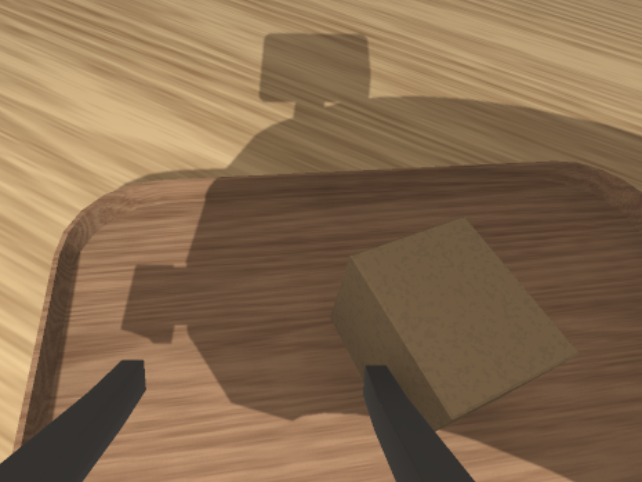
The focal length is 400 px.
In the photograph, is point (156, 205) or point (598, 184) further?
point (598, 184)

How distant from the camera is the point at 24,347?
16.4 cm

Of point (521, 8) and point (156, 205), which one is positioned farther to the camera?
point (521, 8)

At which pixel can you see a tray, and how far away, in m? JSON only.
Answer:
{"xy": [289, 426], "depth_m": 0.156}

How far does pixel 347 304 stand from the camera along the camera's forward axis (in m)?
0.163

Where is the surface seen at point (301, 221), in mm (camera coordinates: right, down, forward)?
(-11, -10, 221)

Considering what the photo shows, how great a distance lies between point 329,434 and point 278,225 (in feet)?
0.356

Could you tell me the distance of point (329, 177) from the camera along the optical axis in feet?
0.740

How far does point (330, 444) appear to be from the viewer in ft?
0.507

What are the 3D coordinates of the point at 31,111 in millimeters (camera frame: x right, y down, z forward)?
(-185, -82, 253)

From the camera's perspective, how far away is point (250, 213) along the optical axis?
22.1 cm

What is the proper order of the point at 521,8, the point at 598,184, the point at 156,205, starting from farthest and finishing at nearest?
the point at 521,8 > the point at 598,184 > the point at 156,205

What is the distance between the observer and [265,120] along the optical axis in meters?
0.274

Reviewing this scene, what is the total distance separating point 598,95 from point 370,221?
0.790ft

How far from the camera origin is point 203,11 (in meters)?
0.350

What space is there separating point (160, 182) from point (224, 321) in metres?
0.081

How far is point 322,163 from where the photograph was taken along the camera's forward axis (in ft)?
0.838

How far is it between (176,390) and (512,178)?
0.224 meters

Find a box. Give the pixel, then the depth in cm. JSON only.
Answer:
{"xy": [445, 321], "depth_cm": 13.5}
